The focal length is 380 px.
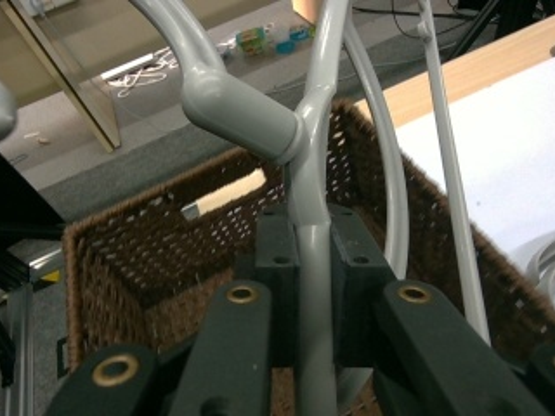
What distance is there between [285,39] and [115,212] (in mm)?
1824

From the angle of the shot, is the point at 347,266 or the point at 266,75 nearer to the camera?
the point at 347,266

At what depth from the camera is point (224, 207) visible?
0.346 metres

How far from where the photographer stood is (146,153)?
1601 mm

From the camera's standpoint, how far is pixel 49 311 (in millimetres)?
1172

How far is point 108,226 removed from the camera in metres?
0.307

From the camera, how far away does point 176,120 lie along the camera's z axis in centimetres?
171.2

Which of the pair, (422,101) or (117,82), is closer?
(422,101)

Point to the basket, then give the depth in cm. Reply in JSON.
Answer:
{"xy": [167, 252], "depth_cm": 35.1}

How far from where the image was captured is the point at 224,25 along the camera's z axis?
6.983ft

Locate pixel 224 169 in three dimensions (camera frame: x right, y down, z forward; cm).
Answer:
(-4.5, -3.3, 31.9)

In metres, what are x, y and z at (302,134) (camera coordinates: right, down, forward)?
(0.006, -0.018, 0.093)

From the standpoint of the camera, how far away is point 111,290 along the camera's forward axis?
1.036 ft

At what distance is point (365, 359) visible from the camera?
0.272 feet

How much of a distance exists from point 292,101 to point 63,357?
1.264m

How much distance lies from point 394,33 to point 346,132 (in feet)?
5.548

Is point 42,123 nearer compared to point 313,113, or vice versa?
point 313,113

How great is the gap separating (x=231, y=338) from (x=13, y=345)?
4.387ft
